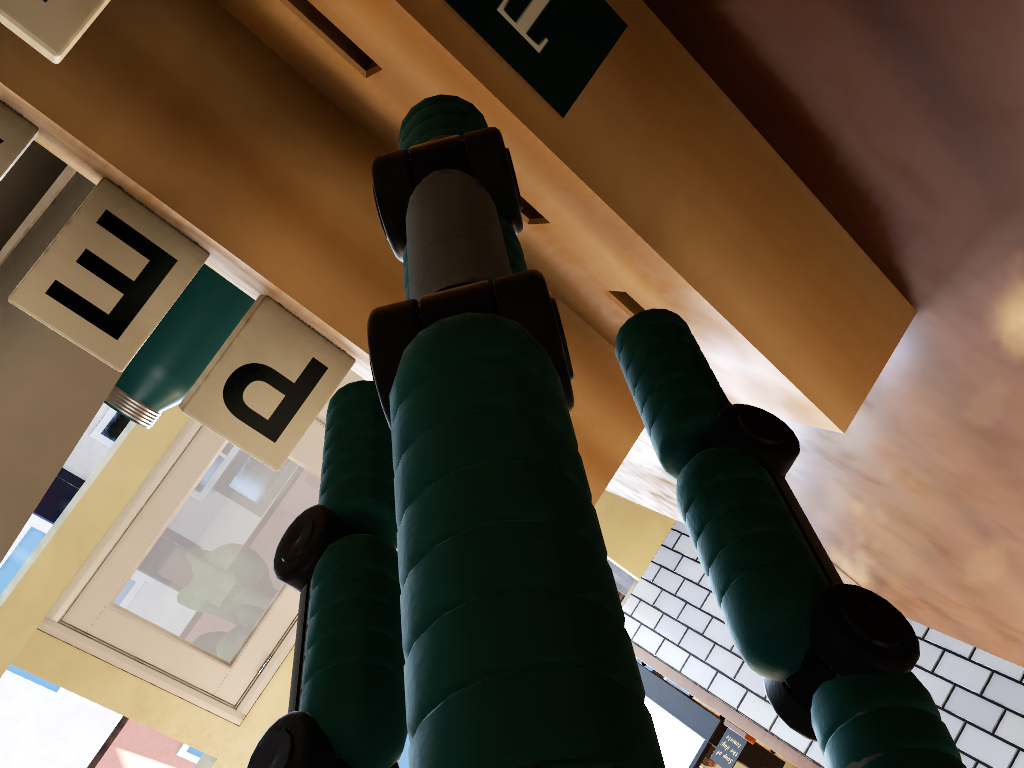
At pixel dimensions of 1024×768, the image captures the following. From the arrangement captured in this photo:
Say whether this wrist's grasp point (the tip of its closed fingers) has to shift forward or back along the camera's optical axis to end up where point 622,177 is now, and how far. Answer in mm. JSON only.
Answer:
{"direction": "forward", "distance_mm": 35}

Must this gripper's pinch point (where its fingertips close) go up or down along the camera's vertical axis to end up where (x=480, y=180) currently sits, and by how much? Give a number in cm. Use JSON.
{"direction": "up", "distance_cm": 1.8}

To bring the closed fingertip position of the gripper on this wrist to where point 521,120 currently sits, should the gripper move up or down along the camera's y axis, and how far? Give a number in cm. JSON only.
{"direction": "up", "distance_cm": 4.7}

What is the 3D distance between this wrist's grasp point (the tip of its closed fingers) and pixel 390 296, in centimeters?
10.5

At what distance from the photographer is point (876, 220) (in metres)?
0.230

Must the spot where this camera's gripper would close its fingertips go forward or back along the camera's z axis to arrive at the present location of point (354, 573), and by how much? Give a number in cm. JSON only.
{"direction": "back", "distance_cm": 2.5}

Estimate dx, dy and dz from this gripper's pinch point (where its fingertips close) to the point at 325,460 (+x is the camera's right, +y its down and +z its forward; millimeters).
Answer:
(-32, 23, 2)

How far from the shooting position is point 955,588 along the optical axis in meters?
0.492

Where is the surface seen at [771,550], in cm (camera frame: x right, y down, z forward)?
(3.7, 2.4, 13.7)

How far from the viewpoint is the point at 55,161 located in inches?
21.61

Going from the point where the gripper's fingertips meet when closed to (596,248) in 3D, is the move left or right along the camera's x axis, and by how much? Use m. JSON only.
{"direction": "right", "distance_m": 0.024}

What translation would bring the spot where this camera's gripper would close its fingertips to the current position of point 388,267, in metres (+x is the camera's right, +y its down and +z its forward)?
(-0.033, -0.025, 0.097)

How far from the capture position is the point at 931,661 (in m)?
2.707

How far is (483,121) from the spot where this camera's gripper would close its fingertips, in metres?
0.040

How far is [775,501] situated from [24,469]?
1.471ft

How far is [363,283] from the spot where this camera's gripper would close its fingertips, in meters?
0.104

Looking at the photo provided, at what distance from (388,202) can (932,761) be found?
95 mm

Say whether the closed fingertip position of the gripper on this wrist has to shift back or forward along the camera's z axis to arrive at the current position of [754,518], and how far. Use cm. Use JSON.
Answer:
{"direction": "back", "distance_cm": 3.4}

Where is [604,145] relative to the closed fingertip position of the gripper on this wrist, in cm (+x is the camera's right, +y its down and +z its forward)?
(2.3, -4.4, 3.2)

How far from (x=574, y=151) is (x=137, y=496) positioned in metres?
3.716
